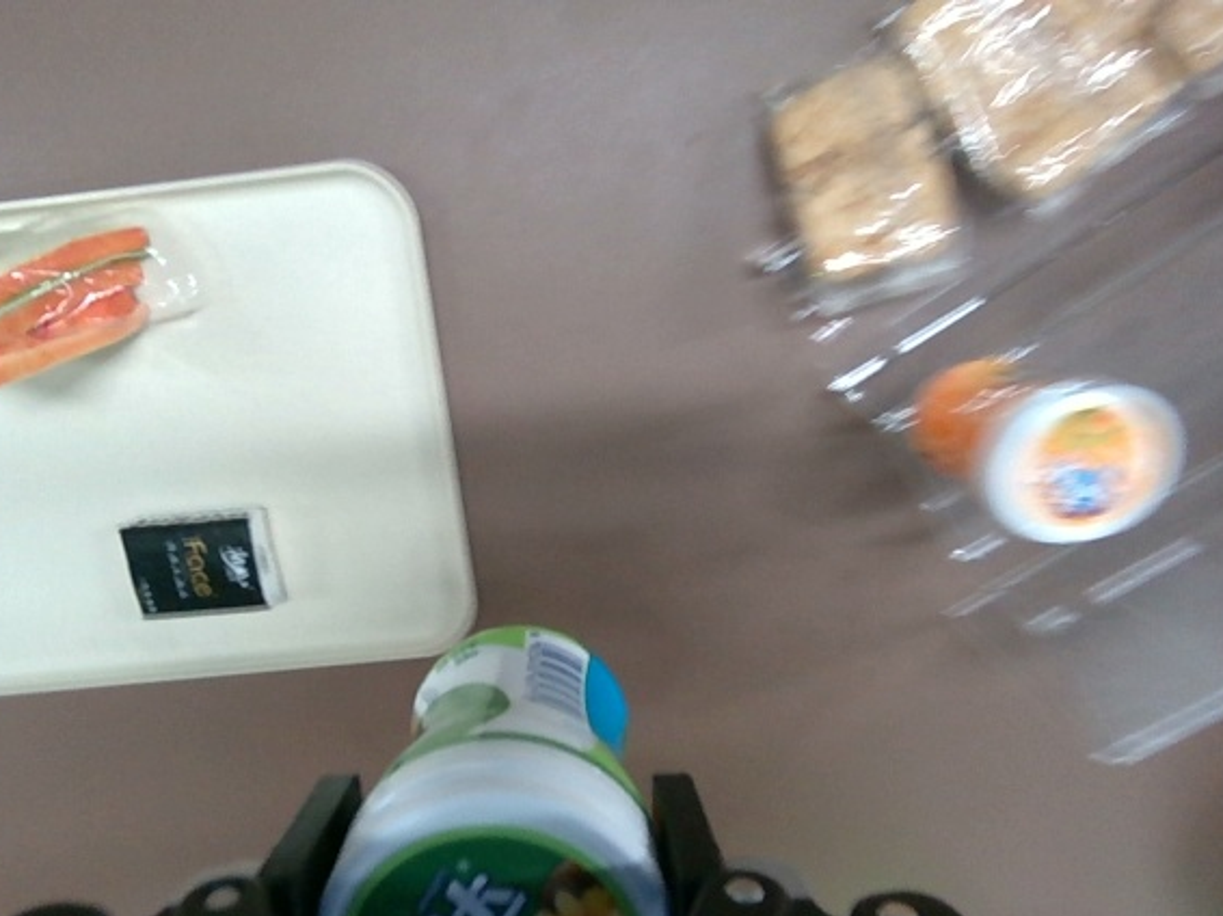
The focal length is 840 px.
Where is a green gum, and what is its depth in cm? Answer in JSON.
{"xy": [495, 867], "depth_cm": 12.0}
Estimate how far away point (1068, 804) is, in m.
0.523
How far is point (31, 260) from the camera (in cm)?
36.9
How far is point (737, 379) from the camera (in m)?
0.443
